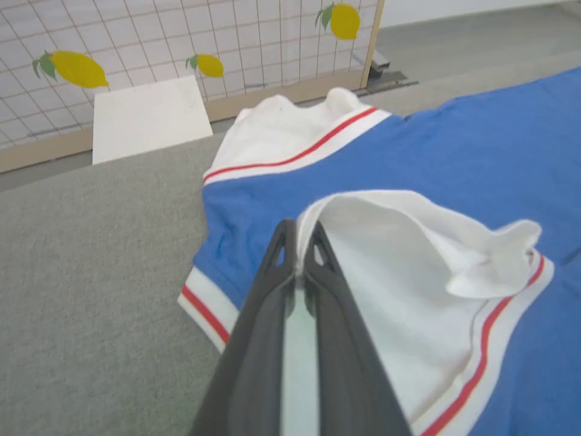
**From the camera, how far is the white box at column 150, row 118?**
approximately 549 mm

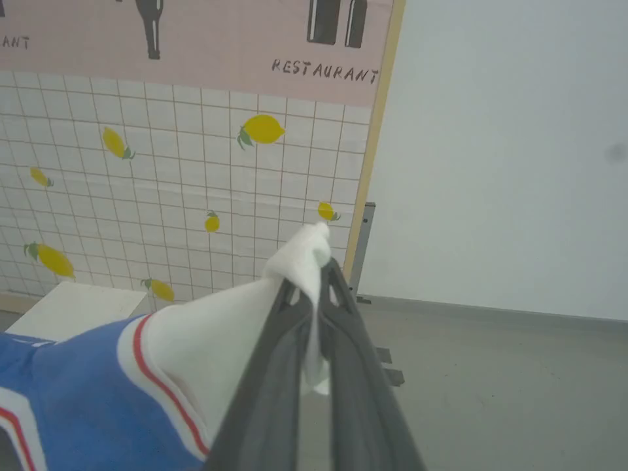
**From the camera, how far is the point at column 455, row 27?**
approximately 565 mm

